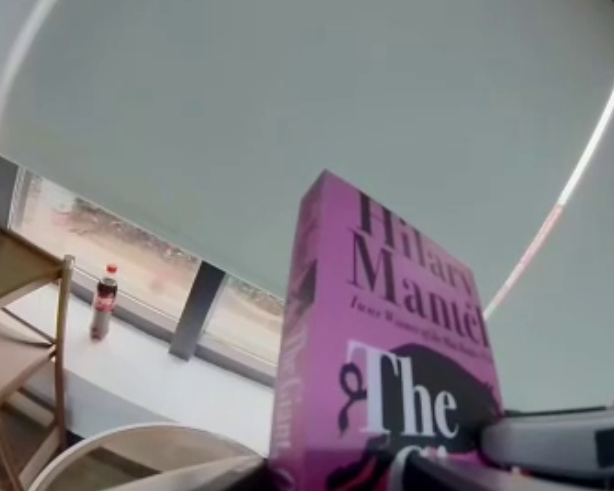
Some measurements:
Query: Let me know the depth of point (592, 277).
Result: 79.6cm
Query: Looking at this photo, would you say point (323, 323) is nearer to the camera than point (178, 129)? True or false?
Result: true
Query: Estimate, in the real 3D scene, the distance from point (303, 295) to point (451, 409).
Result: 8.5cm
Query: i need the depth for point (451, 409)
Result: 9.8cm
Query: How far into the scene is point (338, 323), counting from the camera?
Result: 9.9cm
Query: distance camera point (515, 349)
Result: 83.8cm
